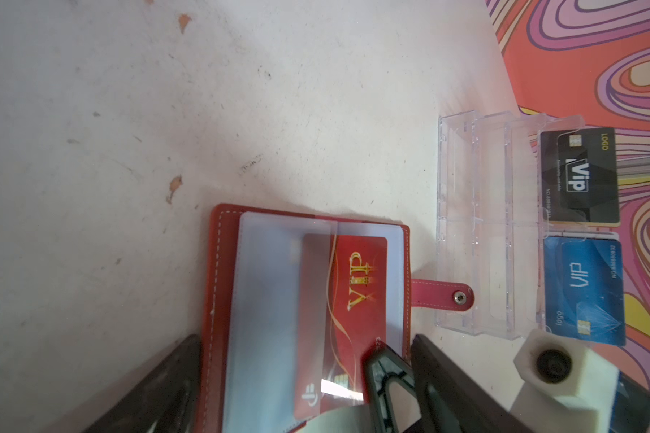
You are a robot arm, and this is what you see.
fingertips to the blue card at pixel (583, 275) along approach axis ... 0.109 m
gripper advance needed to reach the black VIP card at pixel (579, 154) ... 0.167 m
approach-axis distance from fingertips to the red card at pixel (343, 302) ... 0.036 m
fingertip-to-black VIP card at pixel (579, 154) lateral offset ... right: 0.264 m
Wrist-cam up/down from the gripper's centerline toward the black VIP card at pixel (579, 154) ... up
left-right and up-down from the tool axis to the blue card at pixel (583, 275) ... right: 0.254 m / down: 0.059 m
